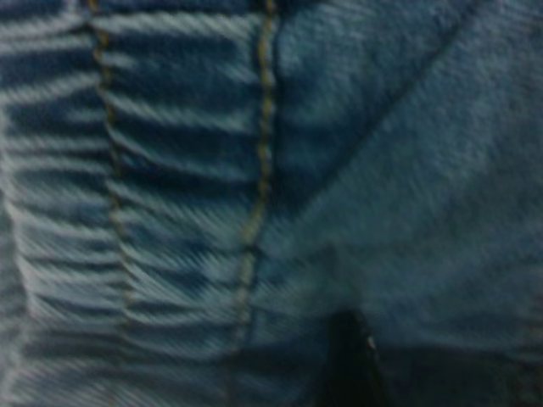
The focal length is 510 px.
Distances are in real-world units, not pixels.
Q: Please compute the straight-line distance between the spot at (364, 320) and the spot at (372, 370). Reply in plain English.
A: About 0.020 m apart.
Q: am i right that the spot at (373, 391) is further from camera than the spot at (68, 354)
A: no
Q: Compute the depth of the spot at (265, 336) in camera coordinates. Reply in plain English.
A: Approximately 0.115 m.
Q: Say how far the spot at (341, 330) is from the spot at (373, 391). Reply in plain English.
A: Straight line: 0.023 m.
